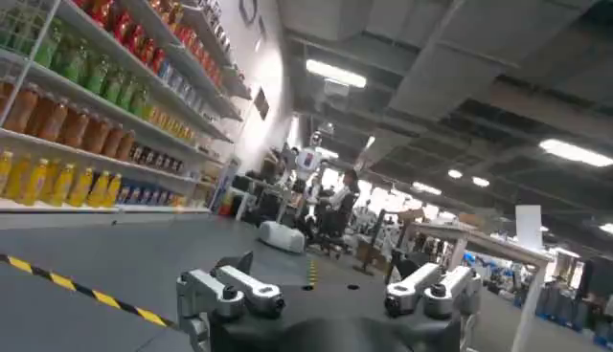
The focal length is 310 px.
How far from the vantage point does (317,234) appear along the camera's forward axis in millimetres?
5251

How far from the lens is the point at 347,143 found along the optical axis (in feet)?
26.864
